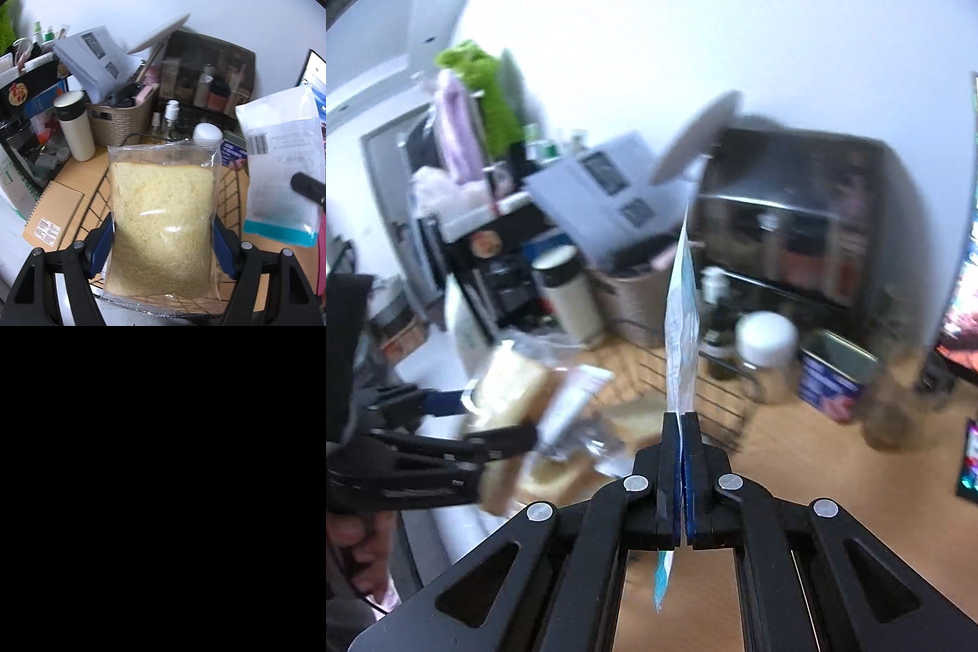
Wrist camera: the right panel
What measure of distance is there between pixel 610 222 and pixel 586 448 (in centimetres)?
33.1

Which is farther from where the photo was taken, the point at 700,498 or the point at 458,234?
the point at 458,234

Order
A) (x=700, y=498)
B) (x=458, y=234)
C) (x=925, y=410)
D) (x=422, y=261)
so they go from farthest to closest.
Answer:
(x=422, y=261)
(x=458, y=234)
(x=925, y=410)
(x=700, y=498)

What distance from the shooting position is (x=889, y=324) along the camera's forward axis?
0.355 meters

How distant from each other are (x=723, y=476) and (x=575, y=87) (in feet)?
3.069

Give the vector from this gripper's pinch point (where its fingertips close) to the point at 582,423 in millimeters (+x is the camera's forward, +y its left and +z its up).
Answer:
(169, 80, -57)

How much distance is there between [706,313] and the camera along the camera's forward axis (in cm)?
42.0

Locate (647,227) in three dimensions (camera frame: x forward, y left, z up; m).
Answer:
(0.513, 0.009, 0.170)

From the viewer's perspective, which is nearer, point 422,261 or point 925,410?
point 925,410

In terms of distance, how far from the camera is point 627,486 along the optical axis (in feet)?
0.245

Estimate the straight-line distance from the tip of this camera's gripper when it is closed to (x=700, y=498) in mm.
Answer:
57

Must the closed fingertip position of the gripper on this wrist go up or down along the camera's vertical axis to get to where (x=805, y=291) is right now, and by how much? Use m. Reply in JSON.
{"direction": "up", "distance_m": 0.088}

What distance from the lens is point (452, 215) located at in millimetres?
423

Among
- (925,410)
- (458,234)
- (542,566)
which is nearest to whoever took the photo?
(542,566)

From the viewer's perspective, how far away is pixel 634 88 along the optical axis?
1.729 ft

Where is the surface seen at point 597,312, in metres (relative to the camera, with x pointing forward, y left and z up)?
(0.527, 0.094, 0.022)

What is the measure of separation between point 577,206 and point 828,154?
36.1cm

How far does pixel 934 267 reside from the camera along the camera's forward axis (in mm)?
302

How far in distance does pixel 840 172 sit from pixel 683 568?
1.591 ft

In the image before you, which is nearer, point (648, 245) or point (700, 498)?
point (700, 498)

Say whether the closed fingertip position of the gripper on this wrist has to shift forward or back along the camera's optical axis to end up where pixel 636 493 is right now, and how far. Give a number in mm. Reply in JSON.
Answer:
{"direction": "back", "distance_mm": 55}

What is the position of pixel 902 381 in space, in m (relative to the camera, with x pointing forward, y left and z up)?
(0.345, -0.374, -0.080)

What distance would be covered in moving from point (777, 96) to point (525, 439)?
0.544 metres

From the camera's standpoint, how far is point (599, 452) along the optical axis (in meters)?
0.282

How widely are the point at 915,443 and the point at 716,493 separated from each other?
385 mm

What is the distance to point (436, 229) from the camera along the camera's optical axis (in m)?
0.379

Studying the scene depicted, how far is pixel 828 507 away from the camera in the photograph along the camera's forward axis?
57 millimetres
